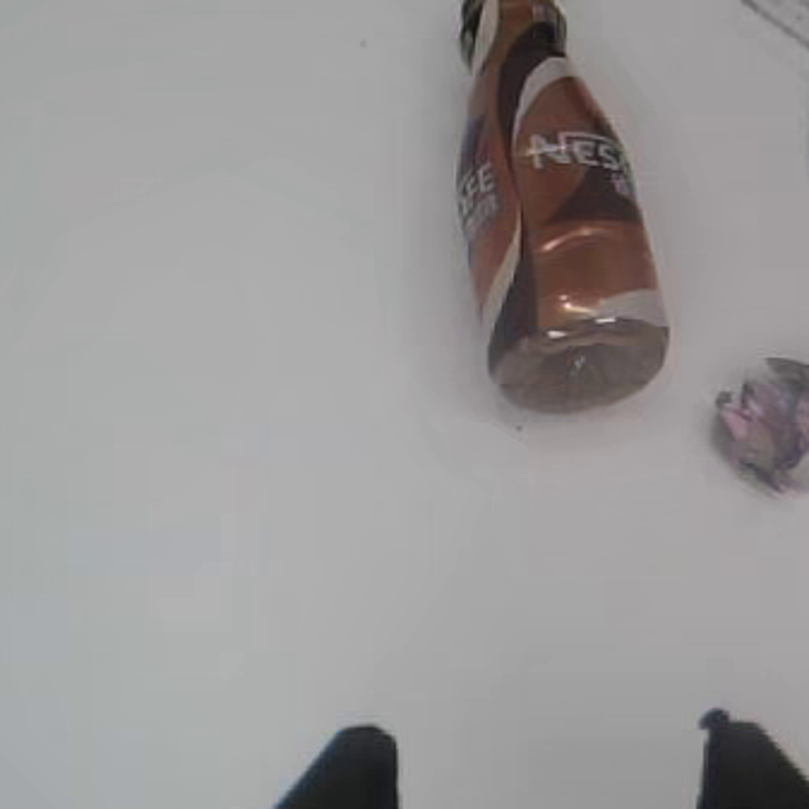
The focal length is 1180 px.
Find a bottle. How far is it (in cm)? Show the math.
Location: (562, 267)
Edge pixels: (459, 198), (626, 166)
Apparent size = √((626 − 459)² + (198 − 166)²) = 170 px
Actual size ≈ 5.3 cm
Depth = focal length × actual size ÷ apparent size = 1180 × 5.3 ÷ 170 = 36.8 cm
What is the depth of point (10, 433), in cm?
37.5
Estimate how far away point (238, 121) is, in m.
0.421
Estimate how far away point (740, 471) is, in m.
0.389
